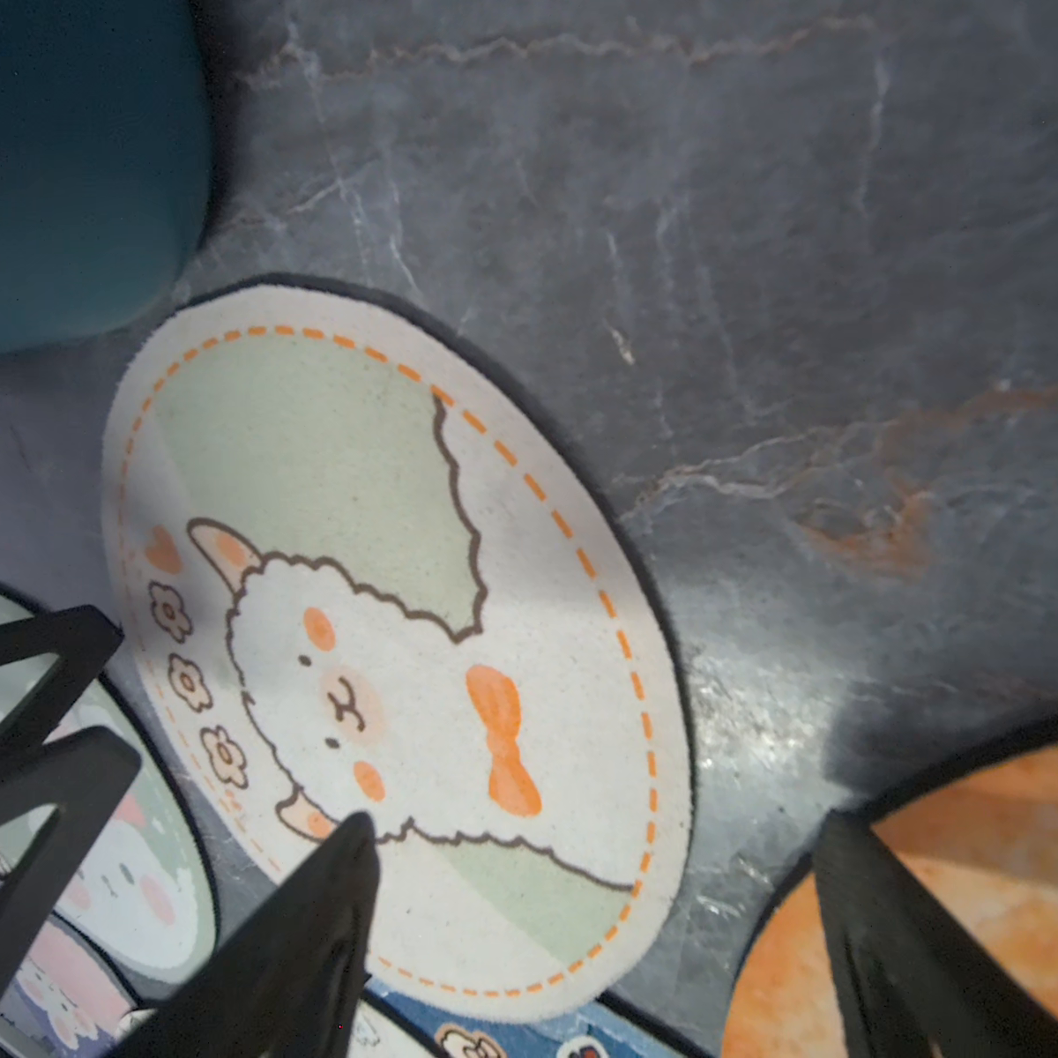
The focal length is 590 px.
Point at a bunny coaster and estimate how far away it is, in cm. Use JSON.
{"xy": [392, 633], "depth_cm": 13.3}
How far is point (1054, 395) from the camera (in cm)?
7.4
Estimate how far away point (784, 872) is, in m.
0.11
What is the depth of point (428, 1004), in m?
0.18
